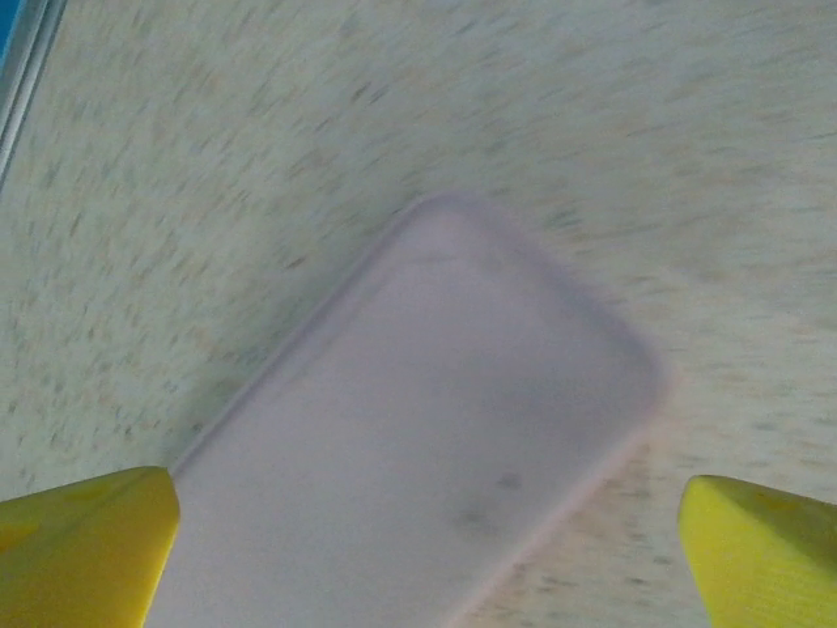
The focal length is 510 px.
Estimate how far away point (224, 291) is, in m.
0.18
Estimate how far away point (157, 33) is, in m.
0.20
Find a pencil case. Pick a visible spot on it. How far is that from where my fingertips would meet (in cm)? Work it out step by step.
Where the fingertips would meet: at (425, 500), depth ≈ 9.3 cm
Pencil case: at (432, 433), depth ≈ 16.6 cm
Ahead = object depth − fingertip depth = 16.6 − 9.3 = 7.3 cm
Right of the fingertips ≈ 0.3 cm
Down from the fingertips ≈ 0.5 cm
Distance = √(ahead² + right² + down²) = √(7.3² + 0.3² + 0.5²) = 7.3 cm
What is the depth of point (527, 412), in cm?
16.0
